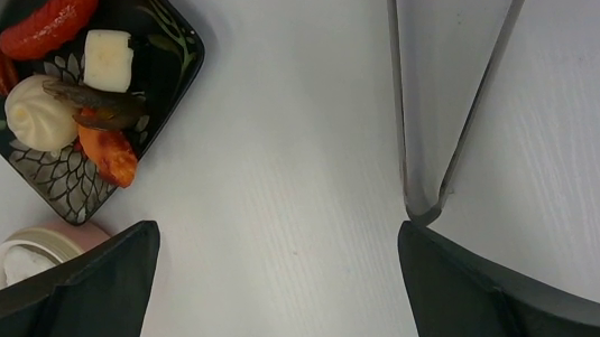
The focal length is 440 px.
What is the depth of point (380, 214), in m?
0.30
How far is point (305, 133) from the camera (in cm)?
30.5
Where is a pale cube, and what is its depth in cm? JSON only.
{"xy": [107, 59], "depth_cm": 30.5}
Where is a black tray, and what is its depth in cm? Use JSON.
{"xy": [168, 24], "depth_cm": 30.1}
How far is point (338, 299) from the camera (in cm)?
32.3
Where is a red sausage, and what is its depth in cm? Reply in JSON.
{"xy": [52, 18], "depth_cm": 30.7}
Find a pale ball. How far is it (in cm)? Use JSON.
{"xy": [40, 113], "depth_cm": 32.0}
